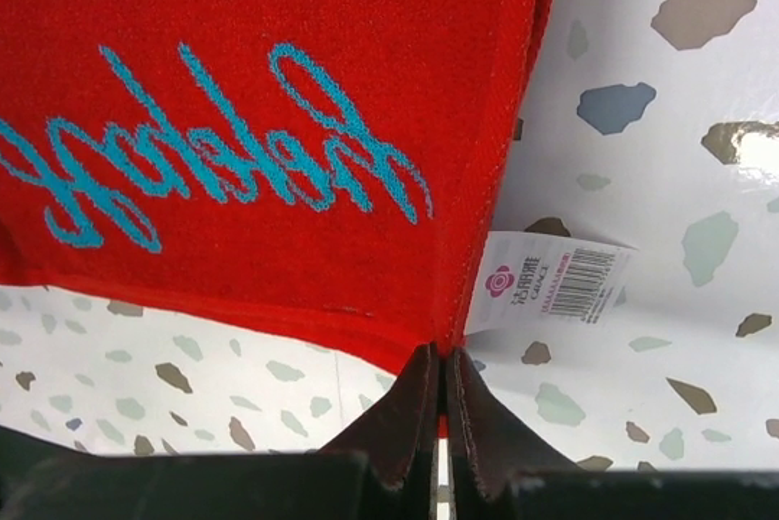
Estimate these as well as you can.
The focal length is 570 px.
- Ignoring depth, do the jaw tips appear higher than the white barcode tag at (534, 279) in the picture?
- No
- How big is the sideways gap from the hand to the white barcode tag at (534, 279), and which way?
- Right 27 millimetres
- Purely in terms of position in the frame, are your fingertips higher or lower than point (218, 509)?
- Higher
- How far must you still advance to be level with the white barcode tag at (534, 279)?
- Approx. 28 millimetres
